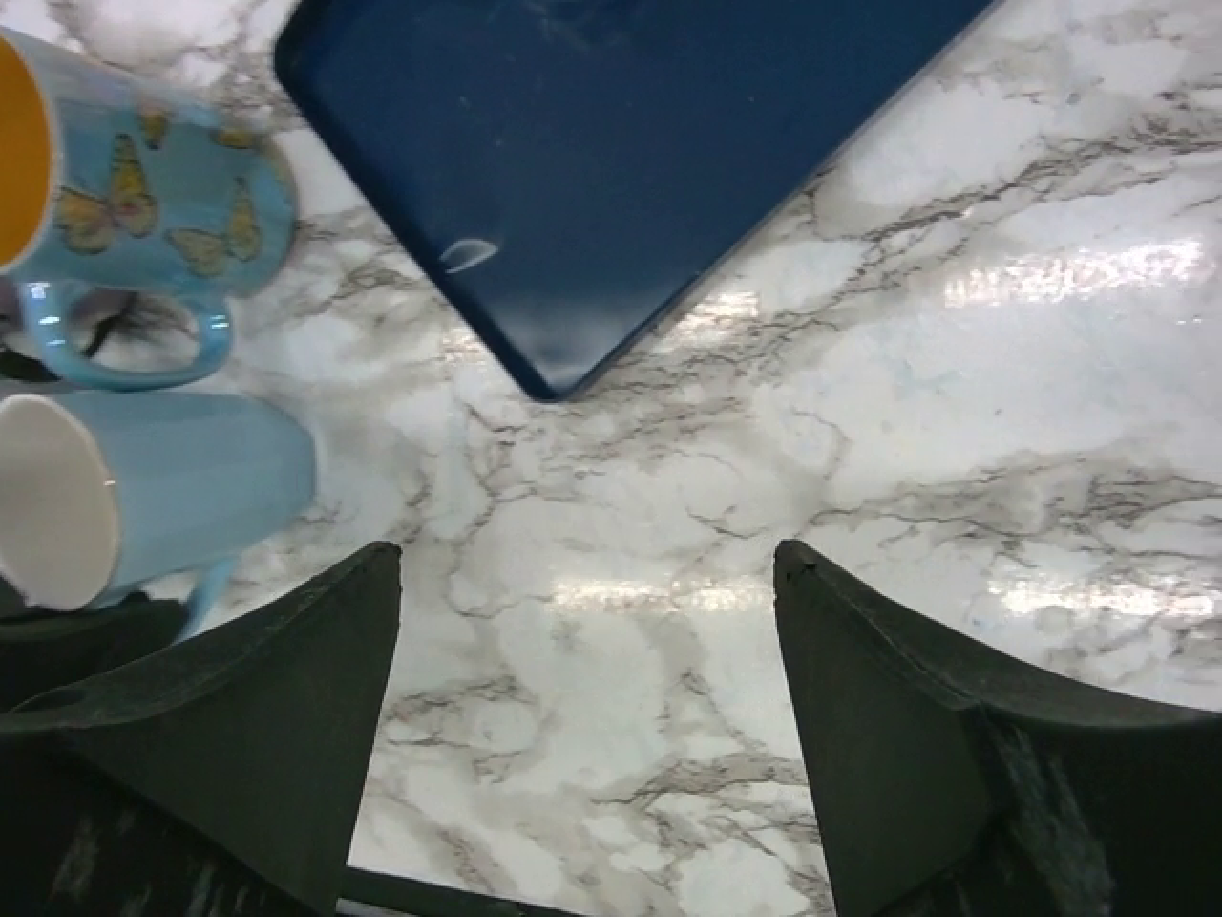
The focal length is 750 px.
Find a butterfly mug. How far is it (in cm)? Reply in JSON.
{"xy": [134, 190], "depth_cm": 27.6}
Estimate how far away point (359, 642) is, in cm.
12.4
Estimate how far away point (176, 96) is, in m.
0.305
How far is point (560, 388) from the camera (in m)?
0.322
